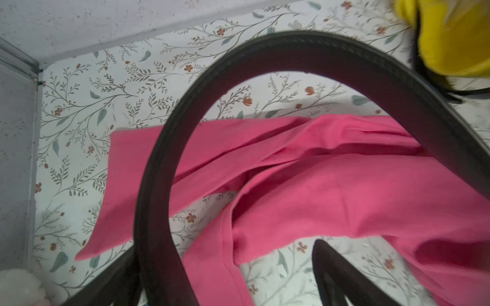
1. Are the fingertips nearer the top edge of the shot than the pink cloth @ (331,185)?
no
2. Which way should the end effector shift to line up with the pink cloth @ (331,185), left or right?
right
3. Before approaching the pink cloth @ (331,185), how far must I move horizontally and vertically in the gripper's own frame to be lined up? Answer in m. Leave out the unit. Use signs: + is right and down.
(0.115, 0.036)
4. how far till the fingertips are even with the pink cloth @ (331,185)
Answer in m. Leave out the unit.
0.099
